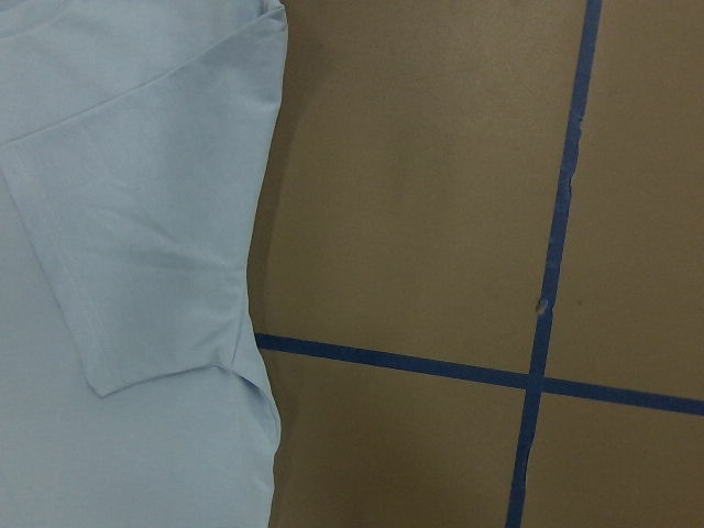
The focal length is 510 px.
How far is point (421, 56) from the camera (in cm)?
34.0
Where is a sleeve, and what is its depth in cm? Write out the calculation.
Location: (135, 191)
Endpoints: (140, 86), (245, 341)
Apparent span = √((245 − 140)² + (341 − 86)²) = 276 px
True span ≈ 18.6 cm
Depth = focal length × true span ÷ apparent span = 510 × 18.6 ÷ 276 = 34.4 cm
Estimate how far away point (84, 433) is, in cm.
33.5
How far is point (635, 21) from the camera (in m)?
0.338
